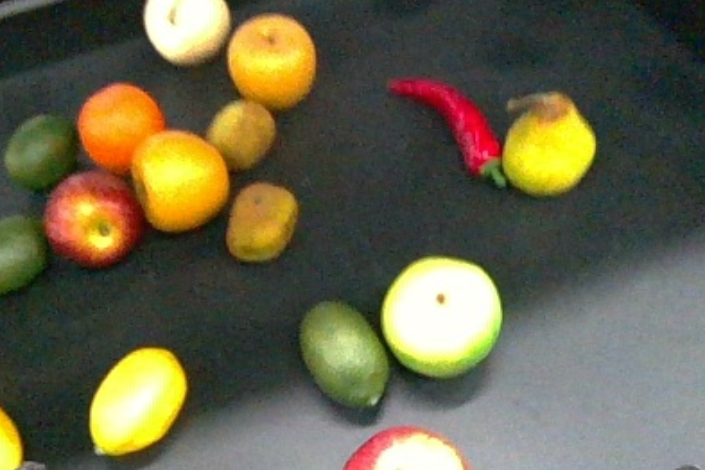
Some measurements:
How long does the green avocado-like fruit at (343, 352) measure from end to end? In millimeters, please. 87
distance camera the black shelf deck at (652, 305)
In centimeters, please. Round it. 54
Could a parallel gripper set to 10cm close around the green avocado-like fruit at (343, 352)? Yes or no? yes
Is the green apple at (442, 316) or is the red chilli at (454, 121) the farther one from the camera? red chilli
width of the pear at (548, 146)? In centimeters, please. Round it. 8
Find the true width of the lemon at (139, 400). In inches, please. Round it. 3
